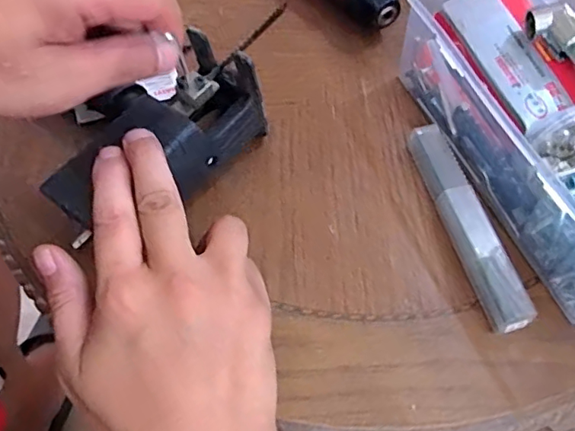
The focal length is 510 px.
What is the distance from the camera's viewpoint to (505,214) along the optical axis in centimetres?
33.1

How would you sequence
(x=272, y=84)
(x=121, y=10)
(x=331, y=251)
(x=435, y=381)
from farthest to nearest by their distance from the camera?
(x=272, y=84), (x=331, y=251), (x=435, y=381), (x=121, y=10)

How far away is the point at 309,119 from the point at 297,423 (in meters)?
0.212

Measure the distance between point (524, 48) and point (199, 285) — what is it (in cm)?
26.2

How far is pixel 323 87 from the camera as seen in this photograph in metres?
0.393

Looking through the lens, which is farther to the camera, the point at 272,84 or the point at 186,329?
the point at 272,84

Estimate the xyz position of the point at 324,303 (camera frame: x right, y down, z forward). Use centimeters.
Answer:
(2.3, 5.3, 30.7)

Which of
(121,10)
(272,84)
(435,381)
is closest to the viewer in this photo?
(121,10)

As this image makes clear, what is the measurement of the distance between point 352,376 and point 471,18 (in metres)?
0.255

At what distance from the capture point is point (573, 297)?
0.972ft

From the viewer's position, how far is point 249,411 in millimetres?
245

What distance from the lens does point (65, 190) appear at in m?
0.282

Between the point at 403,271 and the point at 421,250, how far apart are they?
0.066 feet

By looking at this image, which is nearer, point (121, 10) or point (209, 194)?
point (121, 10)

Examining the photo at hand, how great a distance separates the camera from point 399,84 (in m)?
0.402

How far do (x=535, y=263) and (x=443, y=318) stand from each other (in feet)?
0.245

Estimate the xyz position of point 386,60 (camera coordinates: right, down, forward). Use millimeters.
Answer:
(81, -127, 410)

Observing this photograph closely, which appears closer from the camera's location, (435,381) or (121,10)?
(121,10)

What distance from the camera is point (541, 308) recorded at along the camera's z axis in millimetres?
303

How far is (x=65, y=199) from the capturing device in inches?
11.01

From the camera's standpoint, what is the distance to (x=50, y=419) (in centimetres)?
79.0

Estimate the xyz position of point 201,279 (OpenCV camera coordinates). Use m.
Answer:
(-0.041, 0.031, 0.247)

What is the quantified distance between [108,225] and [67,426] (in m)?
0.731
